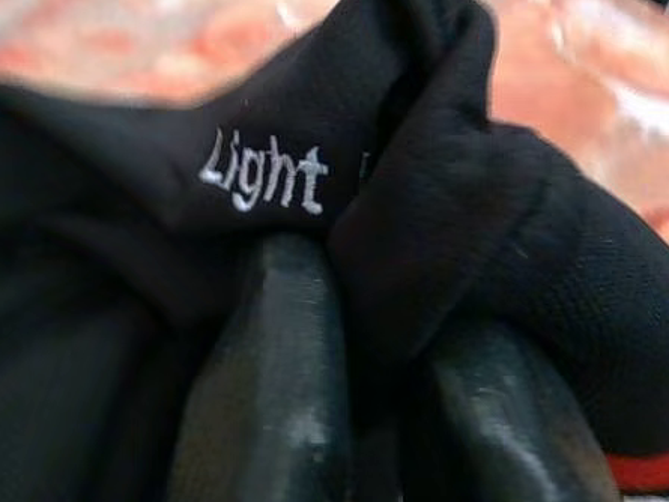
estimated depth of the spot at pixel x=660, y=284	0.07 m
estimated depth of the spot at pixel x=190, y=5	0.31 m
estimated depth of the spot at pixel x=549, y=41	0.27 m
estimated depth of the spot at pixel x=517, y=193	0.07 m
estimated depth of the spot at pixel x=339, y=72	0.09 m
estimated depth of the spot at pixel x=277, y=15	0.29 m
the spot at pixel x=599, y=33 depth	0.27 m
